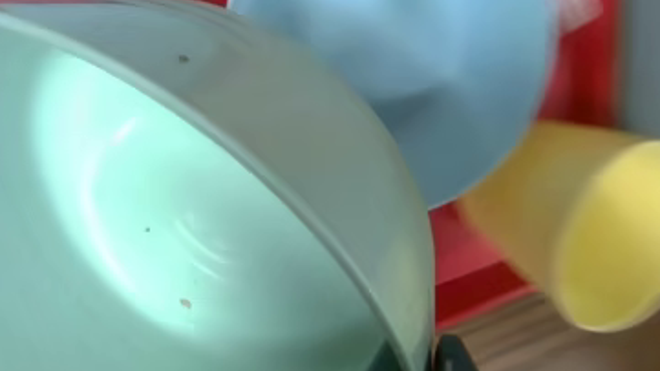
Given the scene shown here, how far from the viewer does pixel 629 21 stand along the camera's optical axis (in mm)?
279

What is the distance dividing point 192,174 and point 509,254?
0.144 meters

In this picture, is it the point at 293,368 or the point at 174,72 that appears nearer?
the point at 174,72

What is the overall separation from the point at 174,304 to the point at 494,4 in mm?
159

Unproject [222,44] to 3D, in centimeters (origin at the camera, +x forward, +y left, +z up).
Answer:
(8.8, 1.5, 2.0)

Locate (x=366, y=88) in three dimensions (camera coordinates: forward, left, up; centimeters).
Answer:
(23.9, -1.5, 3.9)

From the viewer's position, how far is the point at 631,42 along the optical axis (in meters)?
0.283

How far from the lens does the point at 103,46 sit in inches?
2.83

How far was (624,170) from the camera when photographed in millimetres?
215

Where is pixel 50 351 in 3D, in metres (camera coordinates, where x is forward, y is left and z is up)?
(0.139, 0.058, -0.035)

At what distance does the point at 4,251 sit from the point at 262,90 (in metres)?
0.083

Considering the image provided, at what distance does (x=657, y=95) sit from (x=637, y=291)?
115 millimetres

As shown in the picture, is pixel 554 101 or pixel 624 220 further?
pixel 554 101

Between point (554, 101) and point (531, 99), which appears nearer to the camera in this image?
point (531, 99)

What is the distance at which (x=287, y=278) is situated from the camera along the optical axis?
0.458 feet

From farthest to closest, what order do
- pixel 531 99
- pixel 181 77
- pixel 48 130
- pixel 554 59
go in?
pixel 554 59
pixel 531 99
pixel 48 130
pixel 181 77

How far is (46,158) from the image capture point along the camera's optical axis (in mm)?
137

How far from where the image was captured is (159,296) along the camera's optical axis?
0.149 meters

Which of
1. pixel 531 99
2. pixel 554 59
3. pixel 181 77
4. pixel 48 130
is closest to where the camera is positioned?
pixel 181 77

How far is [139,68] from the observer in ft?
0.233

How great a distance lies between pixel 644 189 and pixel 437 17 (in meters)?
0.108

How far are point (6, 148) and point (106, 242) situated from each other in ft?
0.095

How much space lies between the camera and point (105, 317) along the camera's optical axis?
0.146 metres
